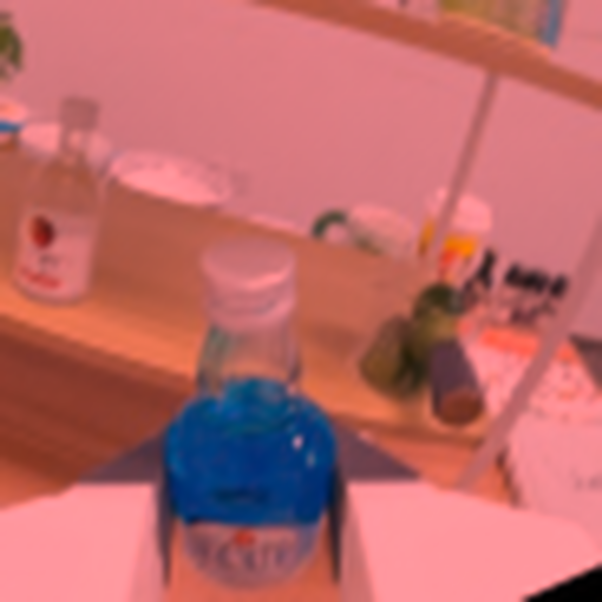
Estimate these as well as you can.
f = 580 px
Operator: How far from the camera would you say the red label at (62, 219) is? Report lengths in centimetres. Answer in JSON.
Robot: {"value_cm": 24}
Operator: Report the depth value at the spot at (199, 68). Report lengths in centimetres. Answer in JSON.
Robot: {"value_cm": 192}
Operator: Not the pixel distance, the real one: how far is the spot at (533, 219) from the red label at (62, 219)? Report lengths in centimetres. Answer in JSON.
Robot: {"value_cm": 225}
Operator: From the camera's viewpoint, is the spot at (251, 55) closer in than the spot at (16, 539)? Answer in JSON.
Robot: {"value": false}
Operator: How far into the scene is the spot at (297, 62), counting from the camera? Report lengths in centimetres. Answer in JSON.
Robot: {"value_cm": 191}
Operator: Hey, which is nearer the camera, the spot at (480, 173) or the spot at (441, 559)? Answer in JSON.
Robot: {"value": "spot at (441, 559)"}
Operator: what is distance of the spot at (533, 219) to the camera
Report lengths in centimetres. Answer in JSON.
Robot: {"value_cm": 221}
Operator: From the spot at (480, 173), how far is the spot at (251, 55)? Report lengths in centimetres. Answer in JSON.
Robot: {"value_cm": 99}
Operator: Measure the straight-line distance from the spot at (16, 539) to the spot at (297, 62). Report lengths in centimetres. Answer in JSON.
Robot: {"value_cm": 203}
